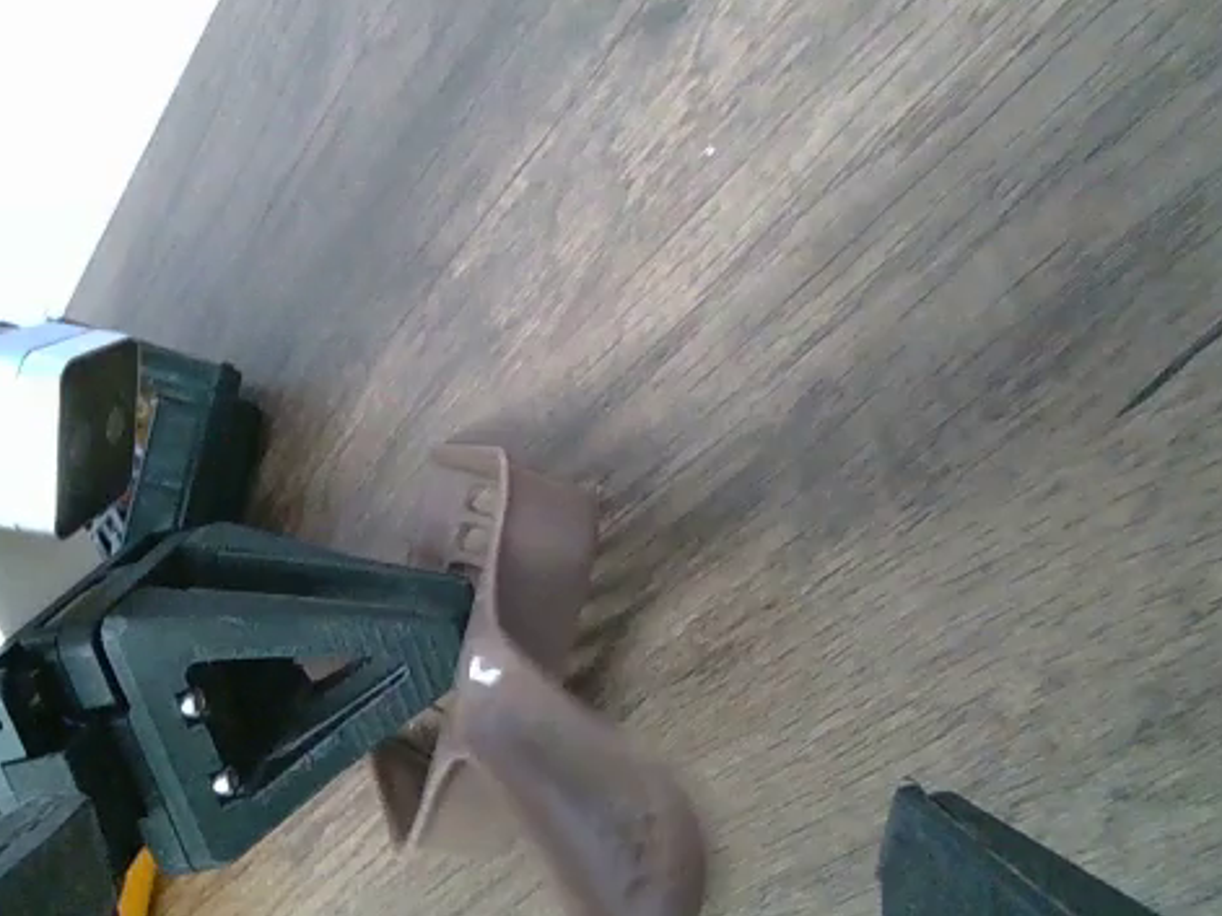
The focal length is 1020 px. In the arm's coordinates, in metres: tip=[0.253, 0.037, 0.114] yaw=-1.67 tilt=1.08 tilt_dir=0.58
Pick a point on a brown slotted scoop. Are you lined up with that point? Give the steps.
Brown slotted scoop: pixel (522, 751)
Spot straight below the gripper: (997, 841)
Error right in the picture ≈ -0.075 m
Error up in the picture ≈ 0.016 m
Picture right, in the arm's axes = (cos(yaw), sin(yaw)) = (cos(-1.67), sin(-1.67)) = (-0.099, -0.995)
Picture up, in the arm's axes = (-sin(yaw), cos(yaw)) = (0.995, -0.099)
Move = error right × picture right + error up × picture up = -0.075 × (-0.099, -0.995) + 0.016 × (0.995, -0.099) = (0.023, 0.073) m
Target = tip + move = (0.253, 0.037) + (0.023, 0.073) = (0.276, 0.110) m
Length of the move = √(0.023² + 0.073²) = 0.077 m
Lined up (within 0.02 m)? 0.077 ≥ 0.02, so no
